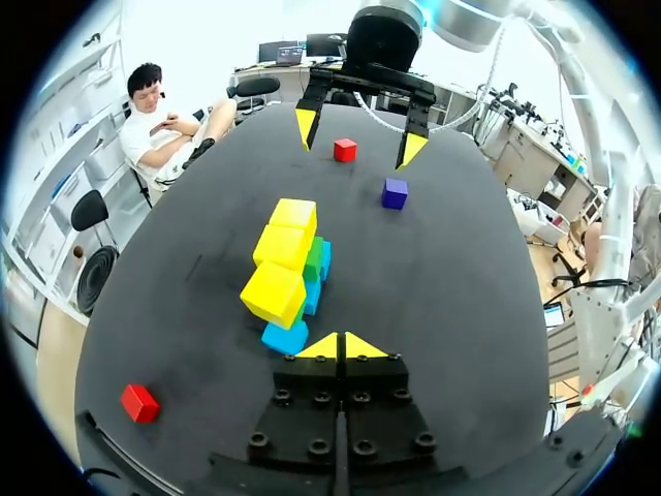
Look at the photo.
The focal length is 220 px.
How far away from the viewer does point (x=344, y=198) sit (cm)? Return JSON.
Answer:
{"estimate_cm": 31}
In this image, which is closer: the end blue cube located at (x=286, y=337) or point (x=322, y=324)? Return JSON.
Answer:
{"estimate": "end blue cube located at (x=286, y=337)"}
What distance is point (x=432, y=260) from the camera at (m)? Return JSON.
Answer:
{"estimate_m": 0.26}
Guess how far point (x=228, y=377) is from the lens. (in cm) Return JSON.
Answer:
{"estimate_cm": 16}
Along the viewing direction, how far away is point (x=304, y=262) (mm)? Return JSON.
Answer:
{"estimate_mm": 165}
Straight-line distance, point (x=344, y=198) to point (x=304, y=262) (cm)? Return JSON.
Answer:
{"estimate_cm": 17}
